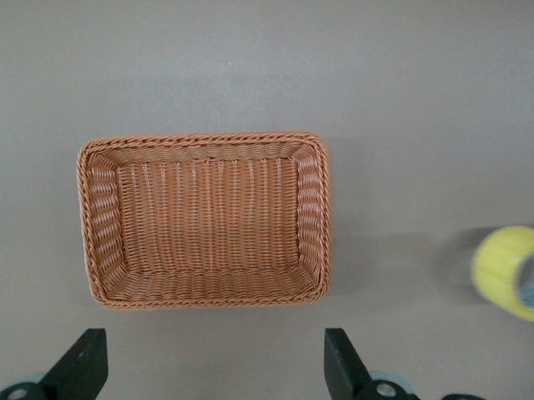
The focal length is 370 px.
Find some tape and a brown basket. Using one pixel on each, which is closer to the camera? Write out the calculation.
Tape: pixel (509, 271), depth: about 47.1 cm
Brown basket: pixel (203, 220), depth: about 56.2 cm
Comparison: 47.1 < 56.2
Answer: tape
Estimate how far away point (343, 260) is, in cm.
57.1
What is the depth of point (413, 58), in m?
0.544
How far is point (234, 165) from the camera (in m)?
0.554
